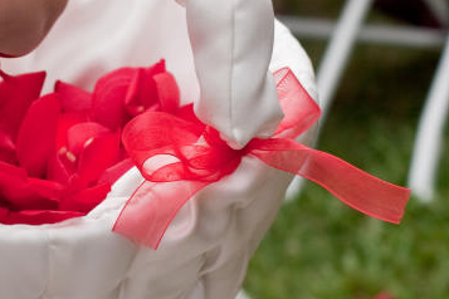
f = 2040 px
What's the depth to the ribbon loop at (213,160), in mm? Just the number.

877

